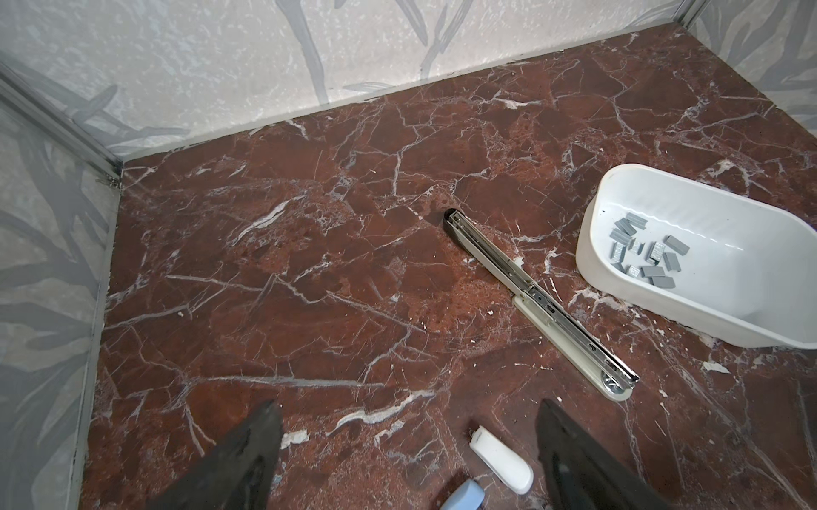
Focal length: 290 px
**Question:** Gripper stays still; the long opened stapler moves. Left or right in the image to align?
[a] left
[b] right
**Answer:** a

**Question:** which side of the image does the smooth white rounded plastic tub at (707, 320) need to move toward to line up with the gripper?
[a] left
[b] right
**Answer:** a

**Question:** Will the fingertips stop short of the long opened stapler if the gripper is pushed forward 12 cm?
[a] Yes
[b] No
**Answer:** a

